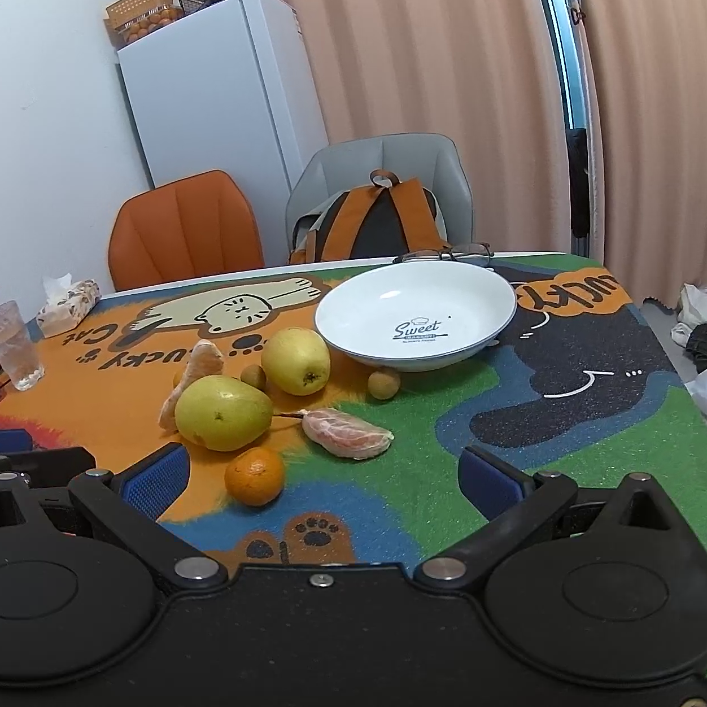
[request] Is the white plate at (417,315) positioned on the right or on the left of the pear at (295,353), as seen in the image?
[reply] right
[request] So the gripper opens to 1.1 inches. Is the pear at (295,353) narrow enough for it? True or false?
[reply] false
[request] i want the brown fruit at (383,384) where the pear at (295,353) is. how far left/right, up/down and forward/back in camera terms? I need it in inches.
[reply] left by 2.9 inches, up by 1.0 inches and forward by 0.4 inches
